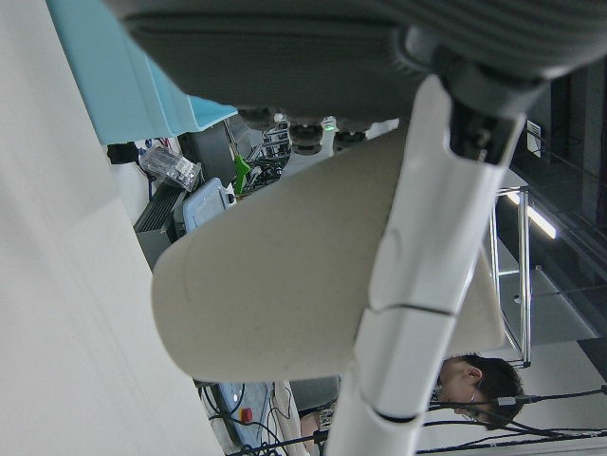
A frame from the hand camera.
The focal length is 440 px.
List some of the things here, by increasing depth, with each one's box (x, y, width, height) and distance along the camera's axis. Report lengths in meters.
1. light blue plastic bin: [46, 0, 190, 144]; 0.486 m
2. clear plastic bag: [139, 145, 62, 47]; 0.764 m
3. blue plastic box: [183, 178, 47, 55]; 0.789 m

